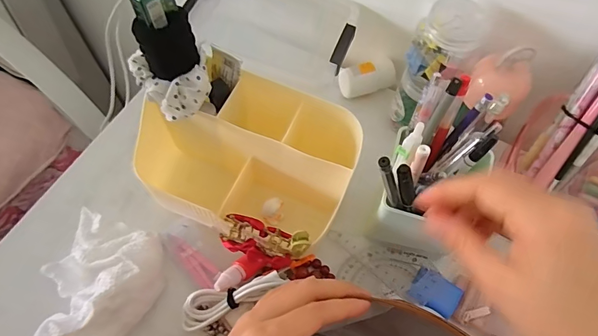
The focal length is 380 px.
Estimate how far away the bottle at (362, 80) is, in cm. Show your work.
Endpoints: (338, 87), (395, 67)
Actual size ≈ 6.8 cm
Size in pixels = √((395 − 338)² + (87 − 67)²) = 60 px
Distance from the camera = focal length × actual size ÷ size in pixels = 380 × 6.8 ÷ 60 = 43.1 cm
